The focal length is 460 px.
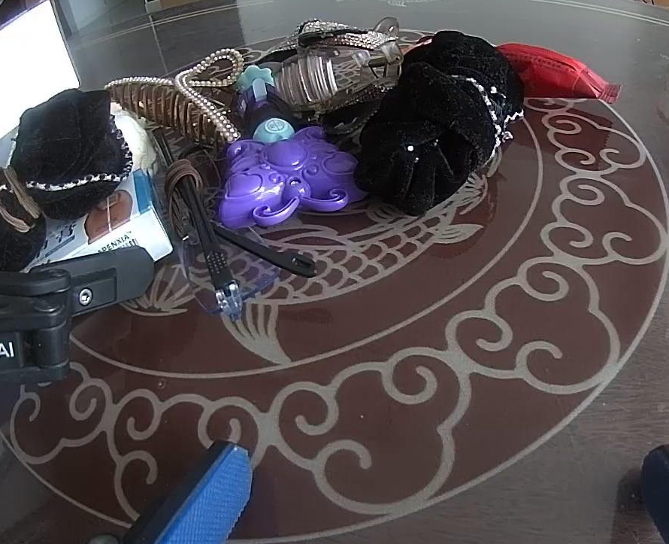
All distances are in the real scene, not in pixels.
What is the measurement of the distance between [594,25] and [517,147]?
234 mm

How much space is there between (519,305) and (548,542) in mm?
73

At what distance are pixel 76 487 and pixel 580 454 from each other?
0.15m

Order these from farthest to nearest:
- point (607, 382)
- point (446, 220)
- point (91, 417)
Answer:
point (446, 220)
point (91, 417)
point (607, 382)

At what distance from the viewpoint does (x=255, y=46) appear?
1.140 feet

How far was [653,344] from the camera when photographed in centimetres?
11.7

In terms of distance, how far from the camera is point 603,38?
0.29 meters

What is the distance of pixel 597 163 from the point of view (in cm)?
17.8

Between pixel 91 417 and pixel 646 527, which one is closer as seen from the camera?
pixel 646 527

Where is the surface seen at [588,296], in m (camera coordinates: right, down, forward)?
(0.081, 0.007, 0.134)

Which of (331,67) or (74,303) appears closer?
(74,303)

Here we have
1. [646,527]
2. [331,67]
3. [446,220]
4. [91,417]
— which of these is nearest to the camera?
[646,527]

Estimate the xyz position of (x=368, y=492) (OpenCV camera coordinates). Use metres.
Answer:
(0.007, 0.055, 0.108)

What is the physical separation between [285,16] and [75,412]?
15.20 inches

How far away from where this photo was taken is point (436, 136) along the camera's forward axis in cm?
16.9

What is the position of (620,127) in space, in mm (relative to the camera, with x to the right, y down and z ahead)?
(140, -78, 196)

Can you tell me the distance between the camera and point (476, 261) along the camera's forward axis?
0.15 meters

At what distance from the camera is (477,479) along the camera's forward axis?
104 mm

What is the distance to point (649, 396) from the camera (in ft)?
0.35

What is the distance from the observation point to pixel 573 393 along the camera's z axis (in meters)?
0.11

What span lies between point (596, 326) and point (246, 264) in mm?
122

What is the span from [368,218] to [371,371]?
65 millimetres
